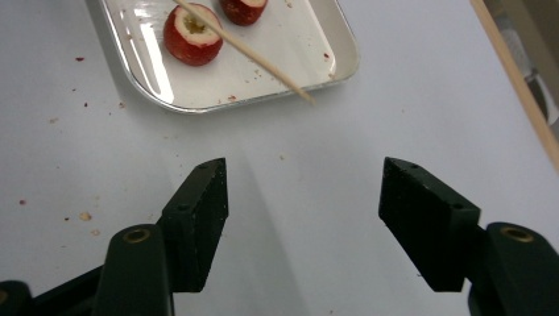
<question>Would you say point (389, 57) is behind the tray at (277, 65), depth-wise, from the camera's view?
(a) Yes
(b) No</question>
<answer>a</answer>
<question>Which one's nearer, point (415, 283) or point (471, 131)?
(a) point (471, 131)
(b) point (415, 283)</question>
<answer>b</answer>
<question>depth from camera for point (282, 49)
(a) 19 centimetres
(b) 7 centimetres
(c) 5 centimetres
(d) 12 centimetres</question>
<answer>a</answer>
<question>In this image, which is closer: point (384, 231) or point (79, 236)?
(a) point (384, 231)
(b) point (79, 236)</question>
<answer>b</answer>
